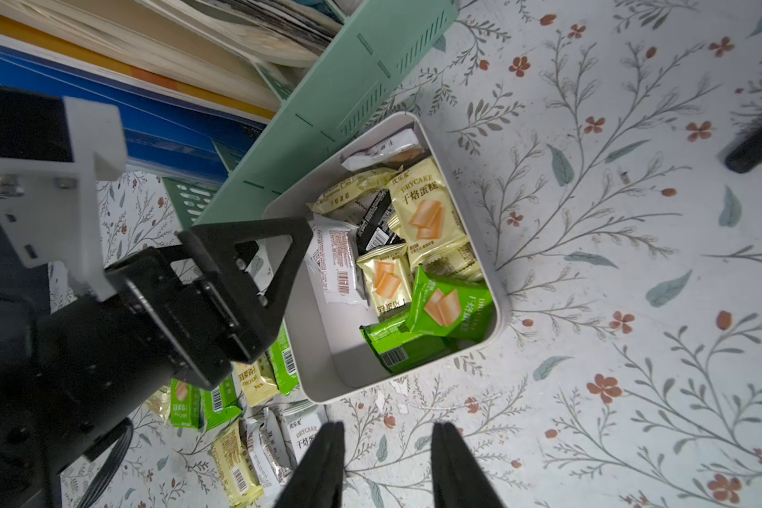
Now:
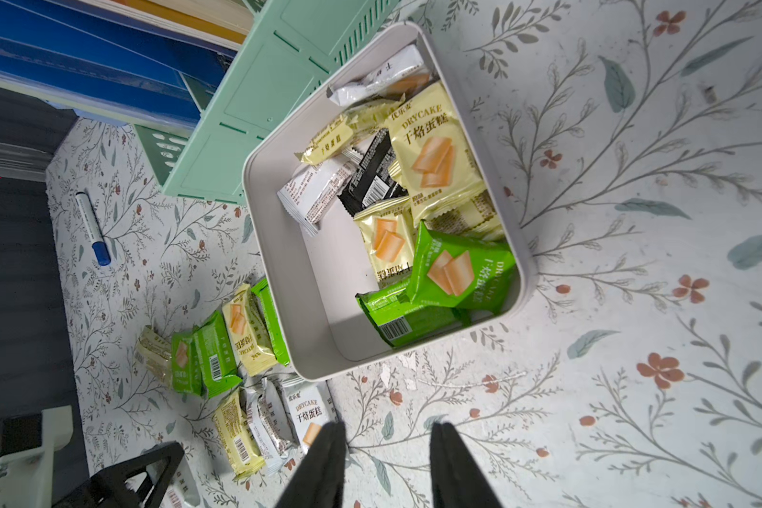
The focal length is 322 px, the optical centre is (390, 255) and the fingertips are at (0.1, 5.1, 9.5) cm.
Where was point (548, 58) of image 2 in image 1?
[510, 143]
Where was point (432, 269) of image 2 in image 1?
[428, 304]
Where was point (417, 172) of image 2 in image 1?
[413, 227]
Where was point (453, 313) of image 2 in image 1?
[443, 342]
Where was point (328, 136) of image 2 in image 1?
[337, 192]
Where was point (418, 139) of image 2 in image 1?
[414, 200]
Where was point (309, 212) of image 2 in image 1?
[316, 252]
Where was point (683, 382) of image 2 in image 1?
[621, 397]
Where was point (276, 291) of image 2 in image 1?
[285, 323]
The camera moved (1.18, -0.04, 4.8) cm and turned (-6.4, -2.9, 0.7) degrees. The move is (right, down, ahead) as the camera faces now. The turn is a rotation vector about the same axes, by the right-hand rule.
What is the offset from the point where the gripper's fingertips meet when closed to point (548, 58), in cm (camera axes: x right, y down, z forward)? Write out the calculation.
In image 1: (510, 143)
Lens distortion: small, but non-square pixels can throw off triangulation
Estimated depth ≈ 21.5 cm
Right of the camera ≈ 10.6 cm
Down from the camera ≈ -12.3 cm
From the fingertips = (right, down, depth) - fingertips = (10.6, -12.3, 21.5) - (0.1, 5.1, 9.5) = (10.5, -17.4, 12.0) cm
Is that point where the fingertips would close? no
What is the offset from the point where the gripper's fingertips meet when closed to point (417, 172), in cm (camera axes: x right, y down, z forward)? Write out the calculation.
In image 1: (413, 227)
Lens distortion: small, but non-square pixels can throw off triangulation
Estimated depth ≈ 20.7 cm
Right of the camera ≈ 1.7 cm
Down from the camera ≈ -5.0 cm
From the fingertips = (right, down, depth) - fingertips = (1.7, -5.0, 20.7) - (0.1, 5.1, 9.5) = (1.6, -10.1, 11.2) cm
Is that point where the fingertips would close? no
